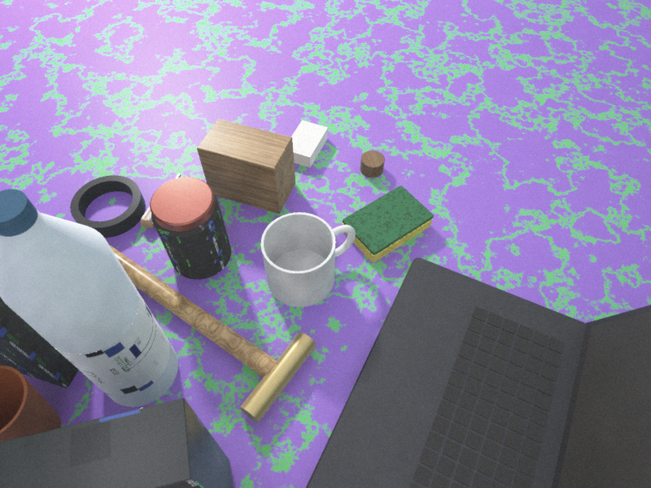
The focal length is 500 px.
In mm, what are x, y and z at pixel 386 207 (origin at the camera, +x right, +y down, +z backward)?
(87, -51, -707)

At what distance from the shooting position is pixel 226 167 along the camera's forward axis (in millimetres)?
686

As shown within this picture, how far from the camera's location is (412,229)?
2.254 ft

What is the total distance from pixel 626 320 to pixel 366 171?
39.7 centimetres

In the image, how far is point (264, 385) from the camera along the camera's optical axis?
1.839ft

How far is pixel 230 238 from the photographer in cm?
70.8

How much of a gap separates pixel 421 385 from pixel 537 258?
259mm

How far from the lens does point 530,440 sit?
54.0 centimetres

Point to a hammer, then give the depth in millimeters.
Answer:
(228, 340), 592 millimeters

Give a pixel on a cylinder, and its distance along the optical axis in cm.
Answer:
(372,163), 75.8 cm

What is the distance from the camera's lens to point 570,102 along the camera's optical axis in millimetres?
878

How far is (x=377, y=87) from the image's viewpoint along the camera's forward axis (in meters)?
0.900

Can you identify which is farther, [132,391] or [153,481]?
[132,391]

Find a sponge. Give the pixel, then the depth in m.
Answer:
(388, 223), 0.692 m

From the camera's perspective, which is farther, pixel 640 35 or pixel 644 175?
pixel 640 35

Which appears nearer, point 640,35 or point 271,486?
point 271,486

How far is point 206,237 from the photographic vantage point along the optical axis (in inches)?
23.67

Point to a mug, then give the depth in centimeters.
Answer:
(302,252), 69.0 centimeters

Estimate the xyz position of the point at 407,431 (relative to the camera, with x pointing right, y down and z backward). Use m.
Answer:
(0.090, 0.205, -0.545)

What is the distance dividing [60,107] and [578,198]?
86.7 centimetres

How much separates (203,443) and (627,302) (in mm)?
558
